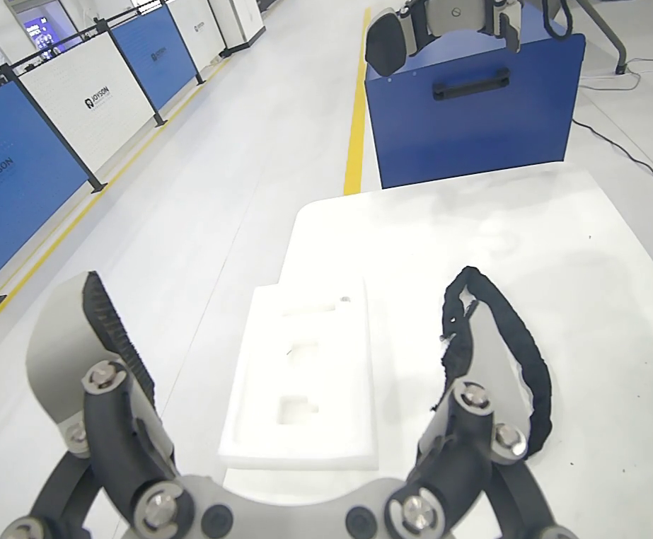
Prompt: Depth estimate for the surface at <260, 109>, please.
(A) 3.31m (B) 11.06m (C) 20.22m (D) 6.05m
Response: (A)

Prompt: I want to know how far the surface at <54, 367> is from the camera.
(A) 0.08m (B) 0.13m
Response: (A)

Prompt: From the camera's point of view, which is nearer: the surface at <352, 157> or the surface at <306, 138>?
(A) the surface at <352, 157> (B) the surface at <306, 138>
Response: (A)

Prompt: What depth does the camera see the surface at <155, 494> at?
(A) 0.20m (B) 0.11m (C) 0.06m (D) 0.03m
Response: (C)

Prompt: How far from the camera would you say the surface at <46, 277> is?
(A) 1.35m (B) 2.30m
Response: (B)

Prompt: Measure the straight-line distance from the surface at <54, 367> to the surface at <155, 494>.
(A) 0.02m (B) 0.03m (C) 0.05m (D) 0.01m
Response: (C)

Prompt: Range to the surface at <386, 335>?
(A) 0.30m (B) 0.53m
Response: (B)

